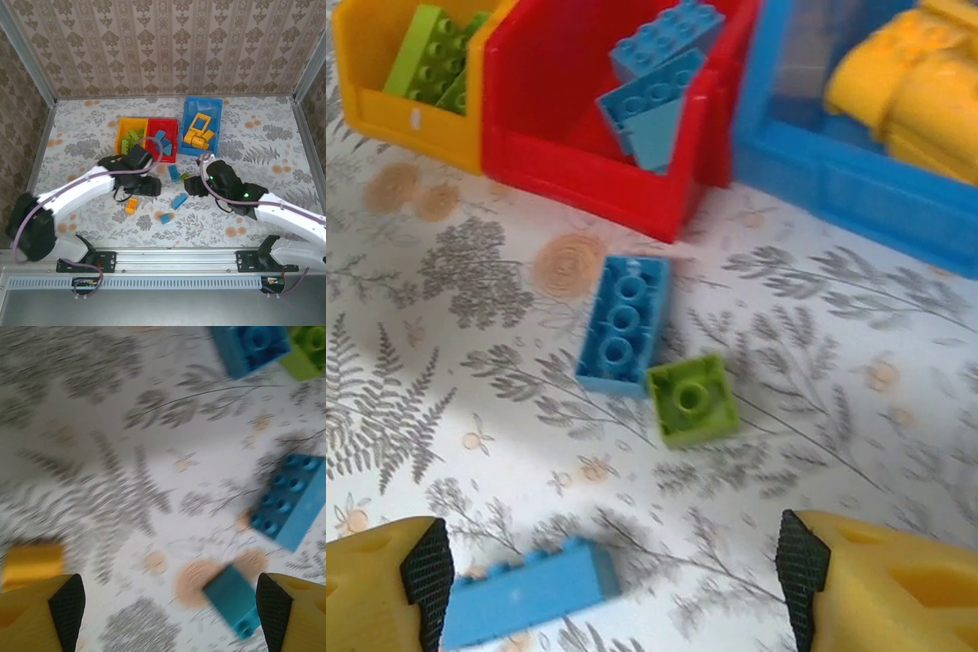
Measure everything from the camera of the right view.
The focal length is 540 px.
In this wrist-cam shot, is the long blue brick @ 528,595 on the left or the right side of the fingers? Confirmed: left.
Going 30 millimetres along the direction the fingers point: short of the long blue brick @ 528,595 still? Yep
